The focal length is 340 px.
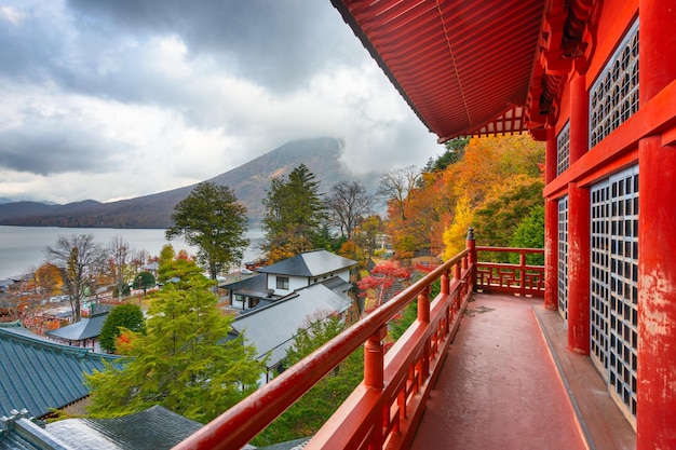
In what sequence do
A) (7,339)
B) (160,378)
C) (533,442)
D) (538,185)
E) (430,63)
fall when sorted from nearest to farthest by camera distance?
(533,442), (430,63), (160,378), (7,339), (538,185)

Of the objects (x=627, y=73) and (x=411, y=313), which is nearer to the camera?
(x=627, y=73)

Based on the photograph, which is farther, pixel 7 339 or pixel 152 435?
pixel 7 339

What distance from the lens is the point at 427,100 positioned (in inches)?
161

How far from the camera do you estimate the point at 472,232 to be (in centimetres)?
708

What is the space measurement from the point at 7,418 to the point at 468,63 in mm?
7768

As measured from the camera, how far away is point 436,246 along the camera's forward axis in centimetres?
2105

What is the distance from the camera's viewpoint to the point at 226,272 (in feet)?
107

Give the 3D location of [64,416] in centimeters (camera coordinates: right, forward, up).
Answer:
(-655, 809, -457)

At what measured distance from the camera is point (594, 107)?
11.0ft

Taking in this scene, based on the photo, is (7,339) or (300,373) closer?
(300,373)

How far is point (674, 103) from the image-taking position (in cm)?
143

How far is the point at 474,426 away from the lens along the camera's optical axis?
2568mm

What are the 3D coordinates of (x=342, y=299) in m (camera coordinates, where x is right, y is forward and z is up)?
(0.33, 22.88, -5.04)

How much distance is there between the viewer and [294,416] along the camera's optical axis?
889cm

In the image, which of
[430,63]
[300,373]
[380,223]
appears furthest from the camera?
[380,223]

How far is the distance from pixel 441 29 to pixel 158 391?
29.7 feet

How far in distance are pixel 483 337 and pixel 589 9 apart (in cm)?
374

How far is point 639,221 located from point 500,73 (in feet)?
9.27

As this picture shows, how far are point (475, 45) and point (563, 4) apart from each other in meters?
0.70

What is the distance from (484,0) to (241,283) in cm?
2558

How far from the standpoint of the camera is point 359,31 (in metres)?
2.47

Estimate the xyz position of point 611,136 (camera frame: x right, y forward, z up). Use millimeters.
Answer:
(1833, 2266, 593)
